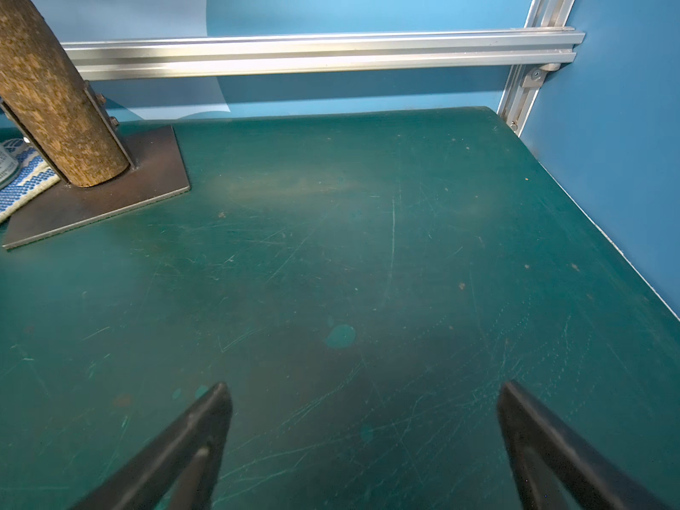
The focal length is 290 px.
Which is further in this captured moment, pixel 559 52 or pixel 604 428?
pixel 559 52

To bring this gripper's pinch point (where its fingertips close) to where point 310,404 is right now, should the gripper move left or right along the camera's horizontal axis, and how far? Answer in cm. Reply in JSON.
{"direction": "left", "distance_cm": 2.4}

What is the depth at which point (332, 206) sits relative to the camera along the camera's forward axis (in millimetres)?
290

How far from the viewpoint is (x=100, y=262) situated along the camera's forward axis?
0.252 m

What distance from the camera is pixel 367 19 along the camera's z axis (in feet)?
1.205

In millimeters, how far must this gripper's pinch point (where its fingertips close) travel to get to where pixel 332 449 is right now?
81

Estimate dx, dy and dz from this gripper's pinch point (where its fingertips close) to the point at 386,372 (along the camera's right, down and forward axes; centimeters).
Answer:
(2.3, 2.2, 8.8)

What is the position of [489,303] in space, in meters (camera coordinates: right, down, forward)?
(0.116, 0.035, 0.214)

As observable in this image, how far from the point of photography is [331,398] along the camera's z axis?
0.176m

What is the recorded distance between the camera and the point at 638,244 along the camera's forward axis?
270mm

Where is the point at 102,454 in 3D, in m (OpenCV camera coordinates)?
(-0.126, 0.099, 0.164)

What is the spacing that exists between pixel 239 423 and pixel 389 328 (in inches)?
4.19

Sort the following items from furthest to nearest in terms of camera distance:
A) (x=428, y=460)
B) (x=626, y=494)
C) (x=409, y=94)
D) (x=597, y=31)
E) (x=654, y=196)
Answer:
1. (x=409, y=94)
2. (x=597, y=31)
3. (x=654, y=196)
4. (x=428, y=460)
5. (x=626, y=494)

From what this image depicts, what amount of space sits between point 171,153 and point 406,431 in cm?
36.8

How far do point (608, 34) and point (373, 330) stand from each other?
0.402 meters

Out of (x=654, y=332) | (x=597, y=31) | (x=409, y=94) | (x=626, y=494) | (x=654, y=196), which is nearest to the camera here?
(x=626, y=494)

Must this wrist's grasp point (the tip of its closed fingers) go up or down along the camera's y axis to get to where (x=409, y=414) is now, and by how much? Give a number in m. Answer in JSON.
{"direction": "down", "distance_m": 0.039}

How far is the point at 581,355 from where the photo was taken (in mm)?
186

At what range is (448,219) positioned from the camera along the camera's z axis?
271mm

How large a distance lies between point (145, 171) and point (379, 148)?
27.0cm

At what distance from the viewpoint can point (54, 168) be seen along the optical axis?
0.298m

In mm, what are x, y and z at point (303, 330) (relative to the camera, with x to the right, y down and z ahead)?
(-25, 49, 205)

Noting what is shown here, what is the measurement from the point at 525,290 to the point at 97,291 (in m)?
0.334

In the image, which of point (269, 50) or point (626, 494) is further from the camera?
point (269, 50)

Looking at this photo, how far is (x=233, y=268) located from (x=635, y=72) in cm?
42.9

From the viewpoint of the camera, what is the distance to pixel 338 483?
0.490 ft

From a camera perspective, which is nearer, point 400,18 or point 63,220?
point 63,220
